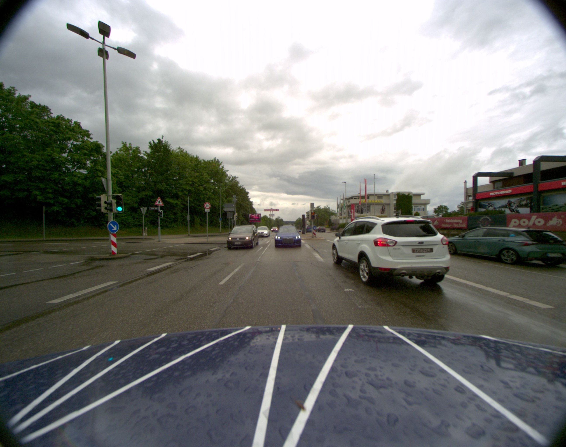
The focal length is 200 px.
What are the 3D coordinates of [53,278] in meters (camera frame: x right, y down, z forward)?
(-7.71, 1.76, 6.65)

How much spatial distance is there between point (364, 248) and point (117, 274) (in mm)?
8322

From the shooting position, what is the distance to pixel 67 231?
77.1 ft

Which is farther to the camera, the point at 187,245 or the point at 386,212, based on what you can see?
the point at 386,212

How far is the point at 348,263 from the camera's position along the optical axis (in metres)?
5.97

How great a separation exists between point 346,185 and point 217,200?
26.4 metres

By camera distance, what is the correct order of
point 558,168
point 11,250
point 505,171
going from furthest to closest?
1. point 505,171
2. point 558,168
3. point 11,250

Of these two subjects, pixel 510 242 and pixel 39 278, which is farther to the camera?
pixel 510 242

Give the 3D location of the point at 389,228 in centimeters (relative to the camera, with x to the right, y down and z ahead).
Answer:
(236, 7, 443)

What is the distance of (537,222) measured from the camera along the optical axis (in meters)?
10.5

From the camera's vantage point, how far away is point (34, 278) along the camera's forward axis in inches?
262

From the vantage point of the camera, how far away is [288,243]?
43.0 feet

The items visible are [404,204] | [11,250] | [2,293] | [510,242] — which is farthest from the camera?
[404,204]

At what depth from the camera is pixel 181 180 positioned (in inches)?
1330

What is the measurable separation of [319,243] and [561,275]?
11.7m

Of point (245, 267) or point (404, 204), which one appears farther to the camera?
point (404, 204)

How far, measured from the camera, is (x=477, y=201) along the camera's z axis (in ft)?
99.2

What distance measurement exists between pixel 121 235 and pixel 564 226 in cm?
3852

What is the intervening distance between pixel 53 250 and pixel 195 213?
28961 millimetres

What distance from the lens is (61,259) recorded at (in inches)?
384

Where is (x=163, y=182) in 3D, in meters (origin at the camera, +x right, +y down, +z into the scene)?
(-19.92, -7.13, 32.67)

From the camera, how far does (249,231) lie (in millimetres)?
15057

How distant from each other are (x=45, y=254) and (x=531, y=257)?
873 inches
